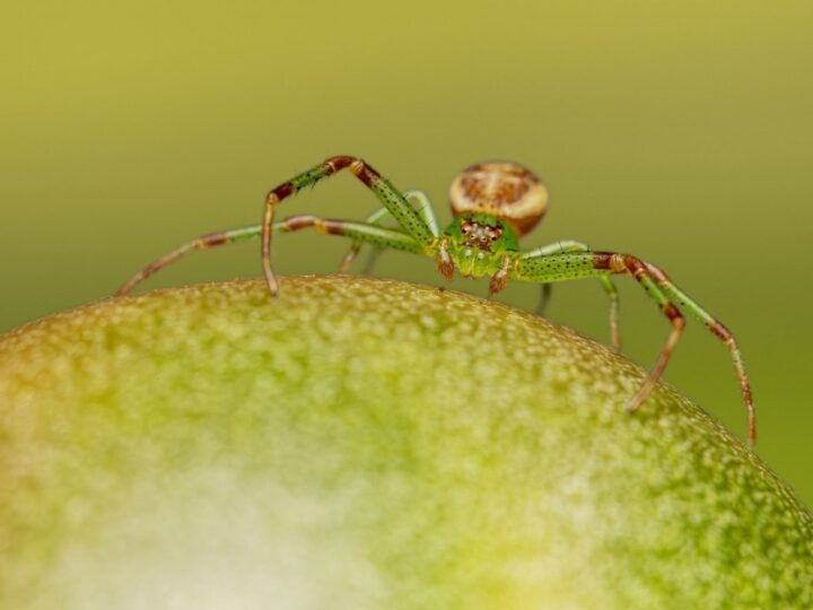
Does the spider at (478,245) sit beyond the 11 cm mark from the camera? (yes/no)
Answer:
no
What distance is point (325,389) from the camera at, in cm?
Answer:
3.2 cm
Looking at this photo, what's the depth of point (713,451), in cm?
Answer:
3.4 cm
What distance is point (396,315) from the camera at, in cm?
Answer:
3.4 cm
How far away from the viewer does point (75,372) sit, in cm?
Answer:
3.3 cm
